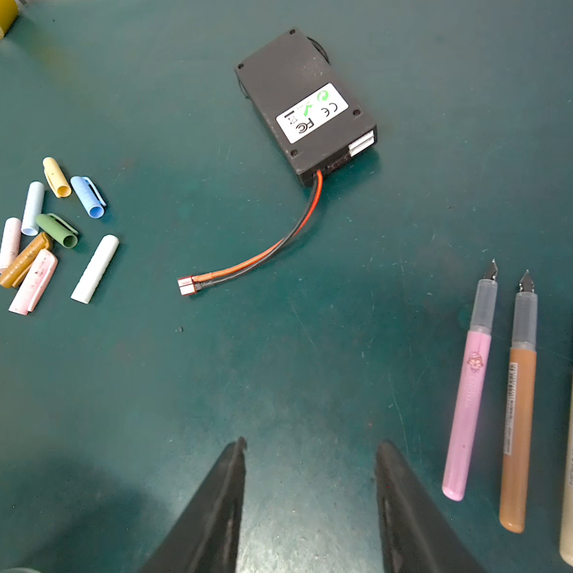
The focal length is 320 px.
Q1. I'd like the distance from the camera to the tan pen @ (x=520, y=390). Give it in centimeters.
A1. 16.5cm

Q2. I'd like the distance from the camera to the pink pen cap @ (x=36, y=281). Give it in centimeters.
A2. 29.0cm

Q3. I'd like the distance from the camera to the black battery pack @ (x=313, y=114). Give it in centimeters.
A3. 24.9cm

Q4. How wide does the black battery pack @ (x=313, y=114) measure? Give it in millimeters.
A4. 67mm

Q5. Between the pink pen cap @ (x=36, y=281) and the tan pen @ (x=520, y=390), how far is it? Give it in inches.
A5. 14.9in

